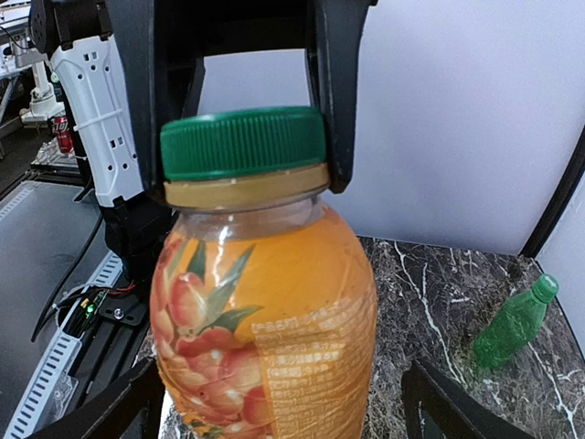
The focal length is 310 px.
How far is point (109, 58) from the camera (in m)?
0.28
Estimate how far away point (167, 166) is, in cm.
6.1
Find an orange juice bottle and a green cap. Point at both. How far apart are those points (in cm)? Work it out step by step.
Orange juice bottle: at (262, 299), depth ~ 5.8 cm
Green cap: at (239, 144), depth ~ 5.5 cm
Offset in the image plane ~ 2.9 cm
Depth offset = 5.8 - 5.5 = 0.3 cm
Distance = sqrt(offset in the image plane**2 + depth offset**2) = sqrt(2.9**2 + 0.3**2) = 2.9 cm
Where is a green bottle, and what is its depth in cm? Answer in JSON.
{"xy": [516, 324], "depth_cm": 28.9}
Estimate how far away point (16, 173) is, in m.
0.64
